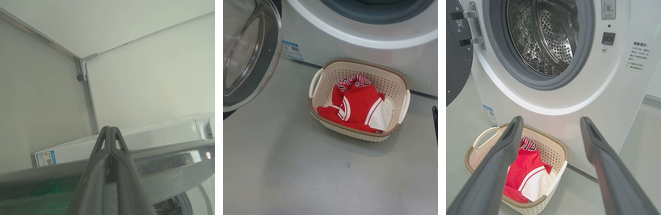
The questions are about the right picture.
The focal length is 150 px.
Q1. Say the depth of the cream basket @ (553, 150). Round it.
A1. That's 0.45 m.

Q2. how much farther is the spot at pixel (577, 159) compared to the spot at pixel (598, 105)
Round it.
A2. Close to 0.13 m.

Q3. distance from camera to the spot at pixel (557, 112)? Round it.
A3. I'd estimate 0.40 m.

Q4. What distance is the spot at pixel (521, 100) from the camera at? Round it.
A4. That's 0.47 m.

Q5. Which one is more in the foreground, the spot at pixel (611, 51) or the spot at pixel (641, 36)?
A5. It looks like the spot at pixel (641, 36) is nearer.

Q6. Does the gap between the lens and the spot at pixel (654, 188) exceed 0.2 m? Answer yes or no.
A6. yes

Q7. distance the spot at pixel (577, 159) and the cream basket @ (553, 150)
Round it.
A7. Straight line: 0.08 m.

